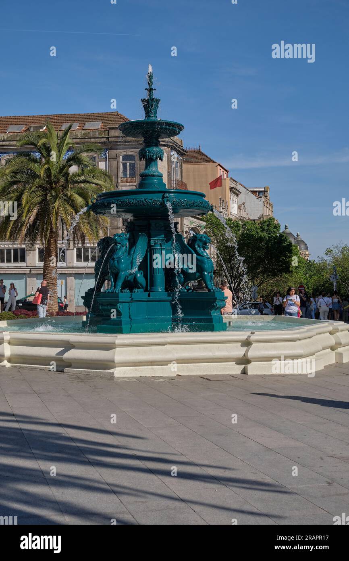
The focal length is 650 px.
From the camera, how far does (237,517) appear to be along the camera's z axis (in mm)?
4094

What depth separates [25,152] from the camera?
2700 cm

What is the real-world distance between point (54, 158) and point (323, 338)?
708 inches

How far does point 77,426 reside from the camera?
6.42 m

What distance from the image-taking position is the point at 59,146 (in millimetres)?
26719

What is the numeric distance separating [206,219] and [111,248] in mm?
36077

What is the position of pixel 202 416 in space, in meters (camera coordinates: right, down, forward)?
(0.29, 1.45, 6.88)

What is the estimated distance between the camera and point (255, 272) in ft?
144

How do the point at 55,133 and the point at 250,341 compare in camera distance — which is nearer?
the point at 250,341

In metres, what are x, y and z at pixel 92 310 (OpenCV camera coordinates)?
(-1.65, 0.61, 12.95)

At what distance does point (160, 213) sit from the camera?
12.4m

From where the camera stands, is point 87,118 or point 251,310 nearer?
point 251,310

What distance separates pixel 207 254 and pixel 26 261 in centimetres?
3811

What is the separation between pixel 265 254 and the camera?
43375mm

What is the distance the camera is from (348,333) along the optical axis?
12289 mm

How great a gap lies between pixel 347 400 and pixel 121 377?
126 inches

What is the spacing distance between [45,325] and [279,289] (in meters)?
40.1

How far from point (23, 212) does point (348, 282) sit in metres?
43.3

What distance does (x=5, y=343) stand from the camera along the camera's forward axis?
10562mm
